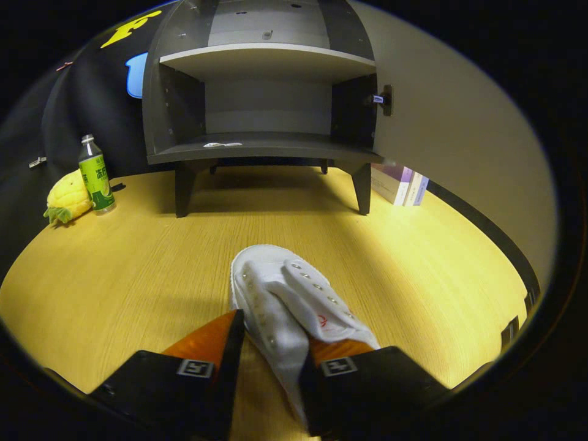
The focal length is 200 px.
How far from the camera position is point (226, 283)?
195mm

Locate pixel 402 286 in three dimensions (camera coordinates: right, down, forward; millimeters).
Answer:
(139, 91, 212)

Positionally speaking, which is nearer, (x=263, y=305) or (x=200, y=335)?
(x=200, y=335)

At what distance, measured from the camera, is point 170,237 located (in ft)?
0.862

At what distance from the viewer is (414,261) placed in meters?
0.256

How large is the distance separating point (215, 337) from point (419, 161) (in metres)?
0.286

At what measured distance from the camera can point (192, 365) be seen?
5.4 cm

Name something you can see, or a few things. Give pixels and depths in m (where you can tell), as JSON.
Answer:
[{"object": "wooden table", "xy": [128, 275], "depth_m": 0.182}, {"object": "yellow pineapple toy", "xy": [68, 199]}, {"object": "white shoe", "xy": [288, 294], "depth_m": 0.124}, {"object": "dark grey shoe cabinet", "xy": [263, 110], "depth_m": 0.476}, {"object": "green bottle", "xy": [96, 177]}, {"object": "small dark handle", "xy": [384, 99], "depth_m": 0.226}]

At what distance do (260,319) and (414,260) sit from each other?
0.251 m

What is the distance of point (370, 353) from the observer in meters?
0.068

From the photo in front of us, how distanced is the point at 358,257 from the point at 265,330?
0.186 meters

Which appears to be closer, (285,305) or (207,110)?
(285,305)

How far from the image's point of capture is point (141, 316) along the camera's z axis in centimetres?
13.7

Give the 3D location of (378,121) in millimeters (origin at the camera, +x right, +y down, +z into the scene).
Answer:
(141, -181, 265)

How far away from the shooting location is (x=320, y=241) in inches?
11.13

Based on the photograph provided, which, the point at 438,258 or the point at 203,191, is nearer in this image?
the point at 438,258

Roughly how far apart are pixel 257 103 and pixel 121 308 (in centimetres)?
59.0

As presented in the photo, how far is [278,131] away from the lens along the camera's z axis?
0.500 meters
